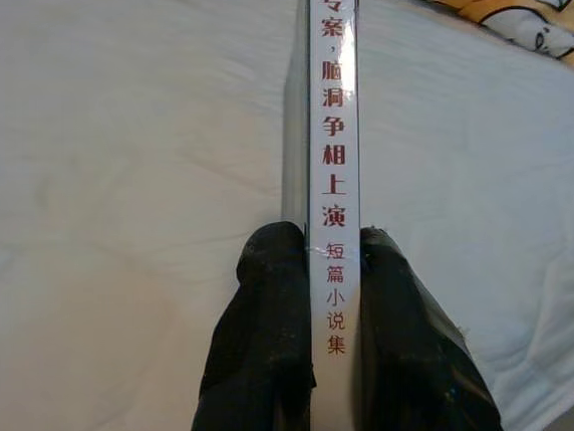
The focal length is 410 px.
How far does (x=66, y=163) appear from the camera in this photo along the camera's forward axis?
33.5 centimetres

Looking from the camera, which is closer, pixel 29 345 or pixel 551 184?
pixel 29 345

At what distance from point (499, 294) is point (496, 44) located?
444 millimetres

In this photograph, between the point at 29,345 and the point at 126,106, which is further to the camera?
the point at 126,106

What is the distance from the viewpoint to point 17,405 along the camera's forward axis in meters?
0.225

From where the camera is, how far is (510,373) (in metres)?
0.314

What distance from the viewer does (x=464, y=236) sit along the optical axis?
0.355m

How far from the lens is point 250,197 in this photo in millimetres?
339

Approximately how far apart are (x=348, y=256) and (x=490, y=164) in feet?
1.335

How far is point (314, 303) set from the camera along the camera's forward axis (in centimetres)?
7.4

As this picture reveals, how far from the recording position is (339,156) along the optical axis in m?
0.079

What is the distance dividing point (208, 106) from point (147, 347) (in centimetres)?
24.6

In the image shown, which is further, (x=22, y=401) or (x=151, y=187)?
(x=151, y=187)

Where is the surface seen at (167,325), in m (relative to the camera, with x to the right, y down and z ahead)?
(-0.077, 0.071, 0.264)

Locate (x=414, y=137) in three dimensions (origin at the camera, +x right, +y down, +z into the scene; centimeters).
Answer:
(13.5, -8.3, 43.0)

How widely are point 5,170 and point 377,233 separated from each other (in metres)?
0.338

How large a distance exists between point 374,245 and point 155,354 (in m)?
0.212

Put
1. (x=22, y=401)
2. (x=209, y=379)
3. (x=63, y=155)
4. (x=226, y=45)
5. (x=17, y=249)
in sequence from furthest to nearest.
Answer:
(x=226, y=45), (x=63, y=155), (x=17, y=249), (x=22, y=401), (x=209, y=379)

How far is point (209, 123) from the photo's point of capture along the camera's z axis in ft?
1.291

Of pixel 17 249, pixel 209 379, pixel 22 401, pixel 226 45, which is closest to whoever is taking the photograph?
pixel 209 379

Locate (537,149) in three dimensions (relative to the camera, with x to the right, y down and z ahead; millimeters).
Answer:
(282, -74, 455)

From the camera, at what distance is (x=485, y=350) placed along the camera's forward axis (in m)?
0.308
